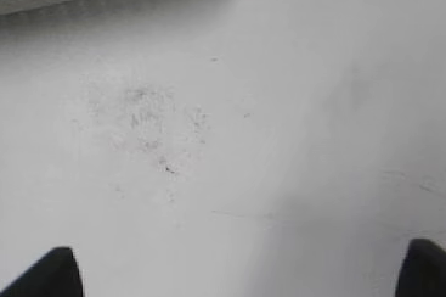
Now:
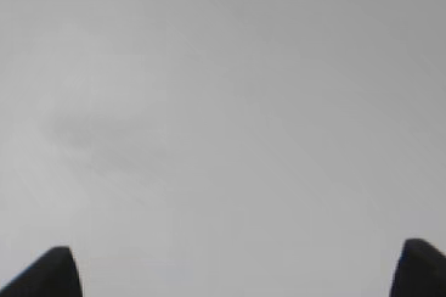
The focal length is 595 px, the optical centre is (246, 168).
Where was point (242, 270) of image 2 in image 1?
out of view
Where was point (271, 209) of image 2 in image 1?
out of view
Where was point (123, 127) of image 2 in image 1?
out of view
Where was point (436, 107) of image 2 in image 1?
out of view
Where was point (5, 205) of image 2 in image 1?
out of view
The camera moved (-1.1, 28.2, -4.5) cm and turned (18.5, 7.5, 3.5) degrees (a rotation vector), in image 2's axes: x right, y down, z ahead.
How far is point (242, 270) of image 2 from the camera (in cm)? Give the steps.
Same point in image 1: out of view, so can't triangulate
Depth by eye ≈ 30.6 cm
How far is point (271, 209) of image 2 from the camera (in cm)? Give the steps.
Same point in image 1: out of view, so can't triangulate
Depth by eye ≈ 31.5 cm
